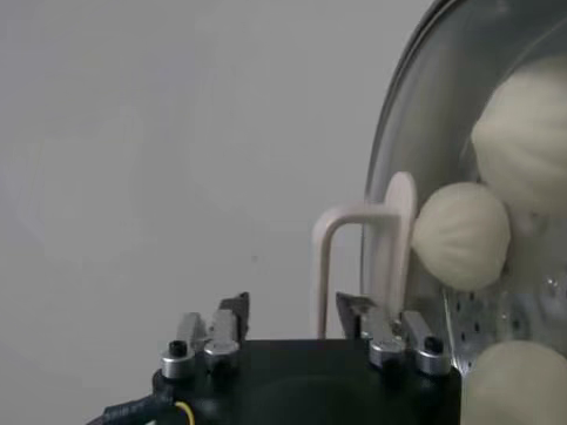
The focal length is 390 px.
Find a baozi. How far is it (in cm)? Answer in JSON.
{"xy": [558, 133], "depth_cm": 17.4}
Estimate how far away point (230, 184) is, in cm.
52.8
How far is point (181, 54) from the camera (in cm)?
50.3
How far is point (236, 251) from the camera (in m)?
0.54
